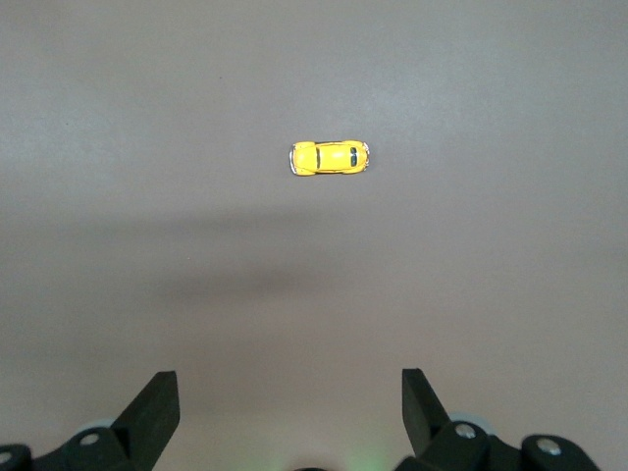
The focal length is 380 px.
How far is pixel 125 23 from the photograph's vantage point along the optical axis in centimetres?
53.2

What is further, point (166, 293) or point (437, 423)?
point (166, 293)

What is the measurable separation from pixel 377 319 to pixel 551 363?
290 mm

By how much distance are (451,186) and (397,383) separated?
326 mm

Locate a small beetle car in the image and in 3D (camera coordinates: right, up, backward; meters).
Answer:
[331,157], at (0.020, 0.108, -0.517)

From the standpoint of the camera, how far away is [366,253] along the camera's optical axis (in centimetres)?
58.2

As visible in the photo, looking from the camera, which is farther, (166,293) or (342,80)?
(166,293)

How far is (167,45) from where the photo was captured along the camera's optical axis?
1.757 feet

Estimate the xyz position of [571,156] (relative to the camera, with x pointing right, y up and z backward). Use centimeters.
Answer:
(36.6, 11.6, -53.9)

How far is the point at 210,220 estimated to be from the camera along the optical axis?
58.3cm

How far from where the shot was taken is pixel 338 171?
21.07 inches

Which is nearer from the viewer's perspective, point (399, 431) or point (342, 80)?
point (342, 80)

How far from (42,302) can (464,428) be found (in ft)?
2.358

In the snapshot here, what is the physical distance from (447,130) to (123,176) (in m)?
0.487

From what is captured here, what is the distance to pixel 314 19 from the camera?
0.520 metres

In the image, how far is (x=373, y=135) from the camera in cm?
54.8

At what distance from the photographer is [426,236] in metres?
0.572

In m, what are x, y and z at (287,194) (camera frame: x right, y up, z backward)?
(-0.043, 0.063, -0.570)
